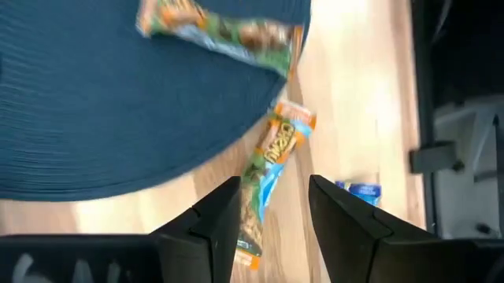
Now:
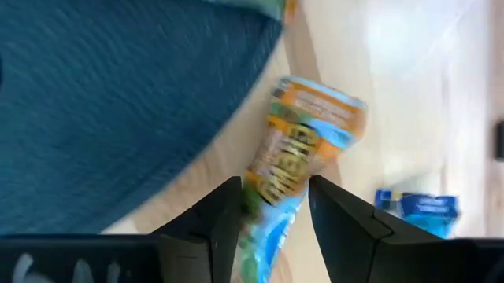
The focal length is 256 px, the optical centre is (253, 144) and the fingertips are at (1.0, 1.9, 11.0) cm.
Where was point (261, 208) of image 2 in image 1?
[265, 164]
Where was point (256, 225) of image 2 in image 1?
[262, 174]
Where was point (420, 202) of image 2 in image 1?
[360, 188]
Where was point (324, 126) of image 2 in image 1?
[298, 124]
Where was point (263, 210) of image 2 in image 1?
[267, 165]
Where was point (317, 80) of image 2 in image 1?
[299, 102]
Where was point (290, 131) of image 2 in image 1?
[282, 126]
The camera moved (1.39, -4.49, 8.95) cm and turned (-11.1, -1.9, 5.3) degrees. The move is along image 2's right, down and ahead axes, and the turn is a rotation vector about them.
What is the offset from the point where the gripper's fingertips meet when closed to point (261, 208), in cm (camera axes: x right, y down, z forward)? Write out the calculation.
Match in image 1: (265, 164)
Lens distortion: small
Without the rotation = (265, 164) rotated by (11.1, 1.9, -5.3) degrees = (273, 113)
Parallax in y = 113 - 208 = -95 px
Pixels from centre = 113 - 144 = -31 px
Depth = (focal length * move down - pixels from centre * move ahead) / parallax = (256 * (-4.49) - (-31) * 8.95) / (-95) = (-1149.44 - (-277.45)) / (-95) = -871.99 / (-95) = 9.2 cm
Right of the camera = (x - centre x) * depth / focal length = (261 - 253) * 9.2 / 256 = 0.3 cm
Down from the camera = (y - centre y) * depth / focal length = (208 - 144) * 9.2 / 256 = 2.3 cm
Offset = (right, down, depth) - fingertips = (0.3, 2.3, 9.2) - (1.0, 1.9, 11.0) = (-0.7, 0.4, -1.8) cm
Between the fingers? yes
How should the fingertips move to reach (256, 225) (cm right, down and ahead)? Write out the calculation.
Match in image 1: (262, 174)
Lens distortion: small
Without the rotation = (262, 174) rotated by (11.1, 1.9, -5.3) degrees = (271, 123)
Parallax in y = 123 - 225 = -102 px
Pixels from centre = 123 - 144 = -21 px
Depth = (focal length * move down - pixels from centre * move ahead) / parallax = (256 * (-4.49) - (-21) * 8.95) / (-102) = (-1149.44 - (-187.95)) / (-102) = -961.49 / (-102) = 9.4 cm
Right of the camera = (x - centre x) * depth / focal length = (256 - 253) * 9.4 / 256 = 0.1 cm
Down from the camera = (y - centre y) * depth / focal length = (225 - 144) * 9.4 / 256 = 3.0 cm
Offset = (right, down, depth) - fingertips = (0.1, 3.0, 9.4) - (1.0, 1.9, 11.0) = (-0.9, 1.1, -1.6) cm
Between the fingers? yes
